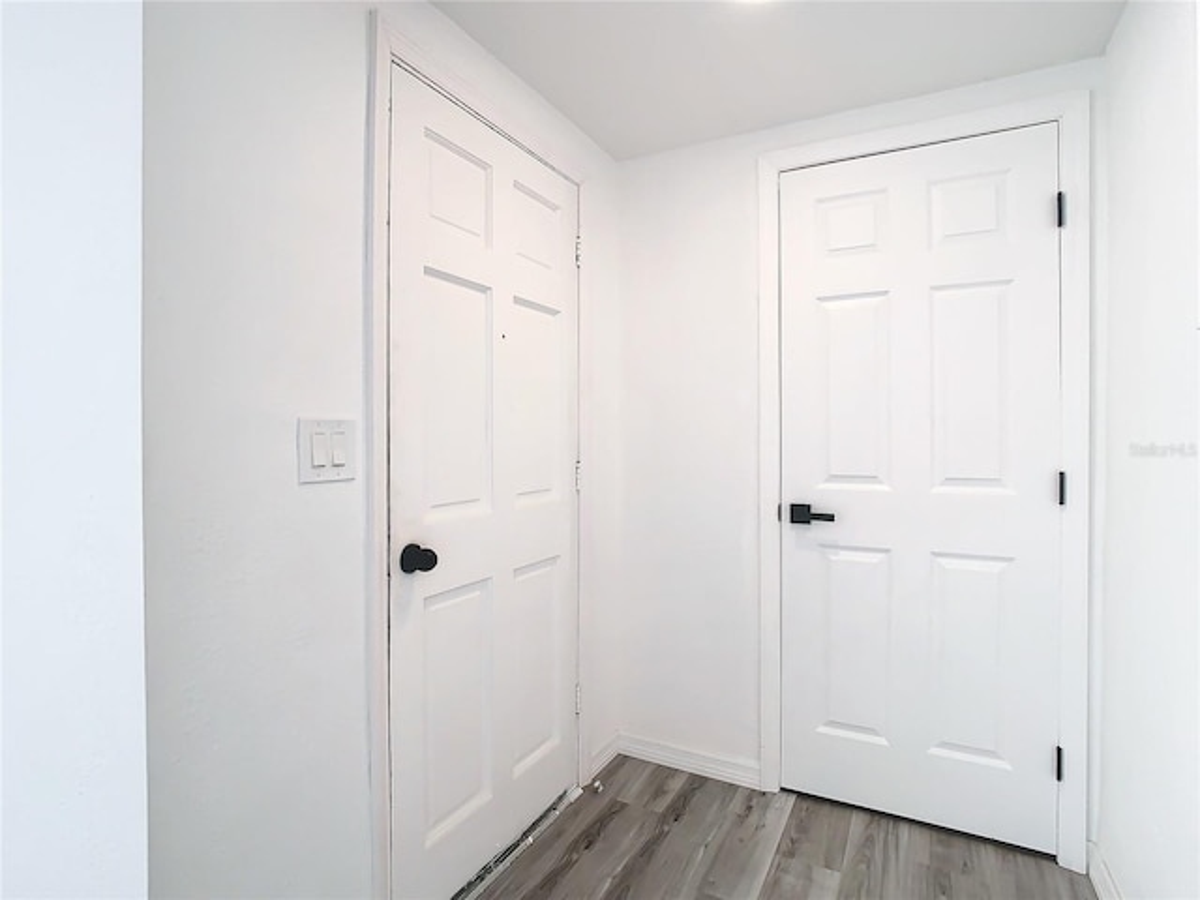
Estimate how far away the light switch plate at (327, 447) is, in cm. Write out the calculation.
Edges: (327, 419), (327, 482)
True size ≈ 12.9 cm
Apparent size = 482 - 419 = 63 px
Focal length ≈ 630 px
Depth = focal length × true size / apparent size = 630 × 12.9 / 63 = 129.0 cm
